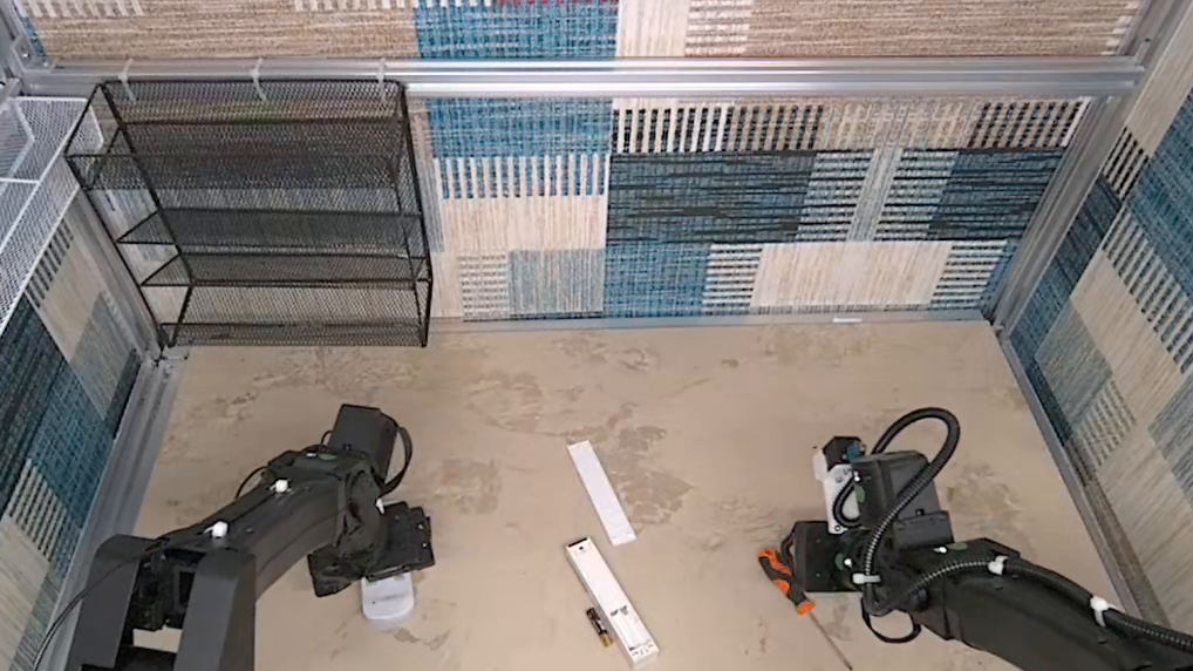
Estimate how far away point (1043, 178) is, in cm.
112.6
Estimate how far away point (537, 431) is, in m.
1.128
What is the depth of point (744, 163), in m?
1.103
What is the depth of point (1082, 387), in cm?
112.4
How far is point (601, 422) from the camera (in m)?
1.131
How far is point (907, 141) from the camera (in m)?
1.085
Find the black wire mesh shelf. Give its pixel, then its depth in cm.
(246, 212), 112.9 cm
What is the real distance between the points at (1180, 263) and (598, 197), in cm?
64.5
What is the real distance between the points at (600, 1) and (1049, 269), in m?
0.705
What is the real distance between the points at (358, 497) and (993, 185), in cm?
90.3
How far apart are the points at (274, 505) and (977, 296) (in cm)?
106.7
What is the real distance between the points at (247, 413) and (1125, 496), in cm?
107.1
